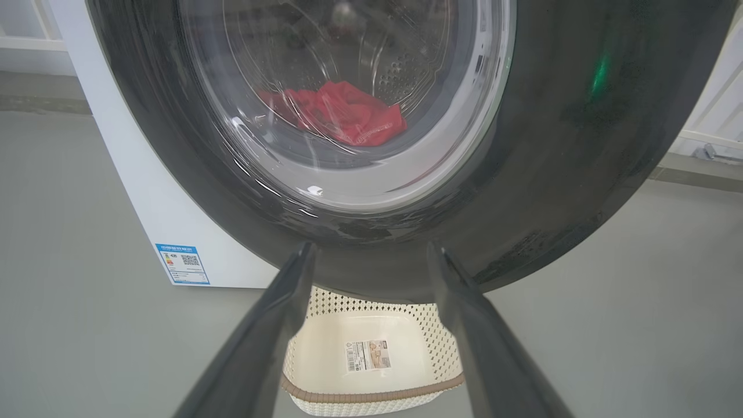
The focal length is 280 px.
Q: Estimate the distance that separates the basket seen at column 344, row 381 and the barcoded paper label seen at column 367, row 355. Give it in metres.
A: approx. 0.064 m
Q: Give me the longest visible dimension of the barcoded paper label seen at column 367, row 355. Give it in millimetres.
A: approx. 81 mm
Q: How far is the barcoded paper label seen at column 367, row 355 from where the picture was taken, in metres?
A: approx. 0.529 m
